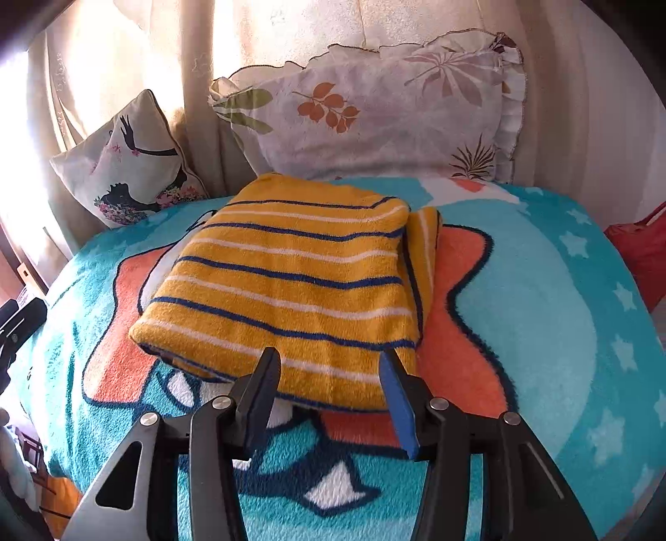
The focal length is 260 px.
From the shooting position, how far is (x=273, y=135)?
0.336 m

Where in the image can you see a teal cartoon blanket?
(541, 312)

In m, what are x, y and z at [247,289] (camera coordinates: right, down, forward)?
(-0.059, 0.002, 0.179)

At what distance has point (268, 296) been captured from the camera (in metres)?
0.177

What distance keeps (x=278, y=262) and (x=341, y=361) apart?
0.303 ft

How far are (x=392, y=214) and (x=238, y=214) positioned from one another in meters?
0.146

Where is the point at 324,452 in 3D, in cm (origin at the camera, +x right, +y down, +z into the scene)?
(-0.3, 10.6, 14.0)

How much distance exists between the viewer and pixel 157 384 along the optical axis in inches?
7.28

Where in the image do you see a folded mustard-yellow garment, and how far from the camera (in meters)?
(300, 283), 0.181 meters

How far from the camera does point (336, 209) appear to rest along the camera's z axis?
0.766 feet

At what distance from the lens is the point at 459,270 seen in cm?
22.7

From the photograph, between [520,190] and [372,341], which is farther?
[520,190]

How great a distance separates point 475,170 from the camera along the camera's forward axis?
343mm

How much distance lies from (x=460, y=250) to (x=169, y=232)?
44.6 cm

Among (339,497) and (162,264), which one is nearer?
(339,497)

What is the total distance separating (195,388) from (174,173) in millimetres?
403

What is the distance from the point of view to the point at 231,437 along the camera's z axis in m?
0.062

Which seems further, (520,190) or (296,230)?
(520,190)

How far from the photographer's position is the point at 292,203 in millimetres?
244
